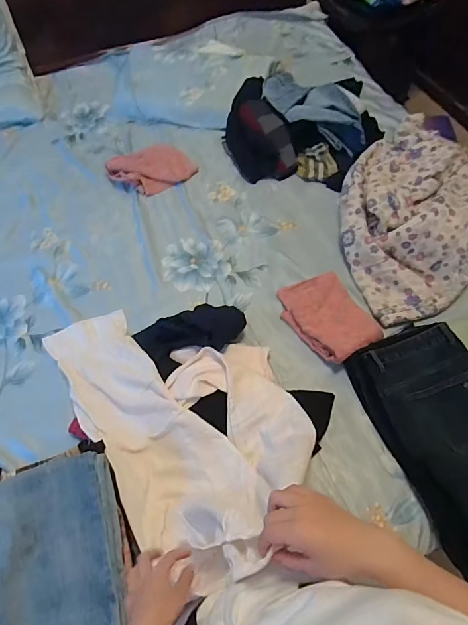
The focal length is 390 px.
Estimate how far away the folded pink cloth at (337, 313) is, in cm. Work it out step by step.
Endpoints: (285, 287), (348, 357)
Real size ~ 24.2 cm
Apparent size = sqrt((348 - 285)**2 + (357 - 287)**2) = 94 px
Depth = focal length * real size / apparent size = 390 * 24.2 / 94 = 100.4 cm
